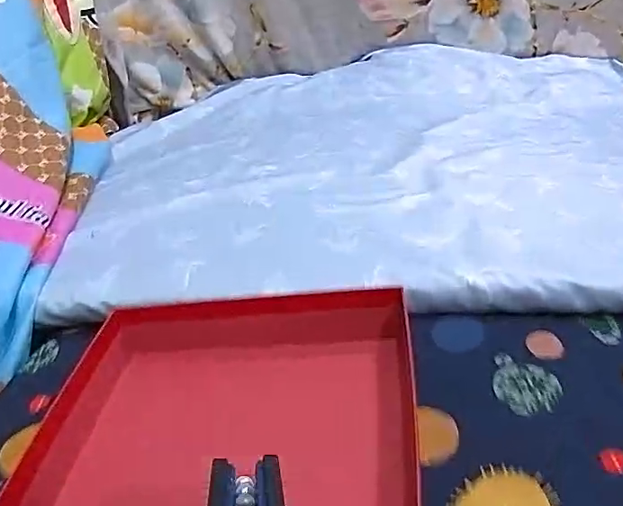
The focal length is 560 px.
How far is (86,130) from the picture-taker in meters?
0.915

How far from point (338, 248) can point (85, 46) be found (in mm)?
749

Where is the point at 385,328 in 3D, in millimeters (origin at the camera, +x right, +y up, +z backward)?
(59, -58, -434)

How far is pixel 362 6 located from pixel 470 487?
1026mm

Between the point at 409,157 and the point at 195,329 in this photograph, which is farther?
the point at 409,157

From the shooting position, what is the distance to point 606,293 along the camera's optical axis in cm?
42.4

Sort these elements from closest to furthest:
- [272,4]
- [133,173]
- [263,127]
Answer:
[133,173] < [263,127] < [272,4]

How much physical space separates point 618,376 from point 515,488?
14.1 cm

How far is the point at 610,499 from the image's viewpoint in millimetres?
275

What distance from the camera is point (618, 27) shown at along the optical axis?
0.989m

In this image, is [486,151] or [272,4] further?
[272,4]

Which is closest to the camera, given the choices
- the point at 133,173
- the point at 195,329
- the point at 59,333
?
the point at 195,329

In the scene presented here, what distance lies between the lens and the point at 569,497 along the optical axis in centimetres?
28.2

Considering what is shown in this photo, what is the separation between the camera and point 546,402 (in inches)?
14.06

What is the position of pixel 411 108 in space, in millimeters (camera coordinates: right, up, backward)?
(175, 251, -934)

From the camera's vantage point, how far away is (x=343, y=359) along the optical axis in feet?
1.388

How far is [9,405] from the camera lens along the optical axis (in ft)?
1.403

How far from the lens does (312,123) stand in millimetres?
924

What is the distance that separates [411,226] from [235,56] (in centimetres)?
80.8

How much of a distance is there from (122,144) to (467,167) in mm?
582

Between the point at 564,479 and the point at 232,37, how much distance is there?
3.618 ft

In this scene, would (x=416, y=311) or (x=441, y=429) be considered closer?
(x=441, y=429)

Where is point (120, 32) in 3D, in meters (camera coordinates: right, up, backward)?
(-0.400, 0.496, -1.109)
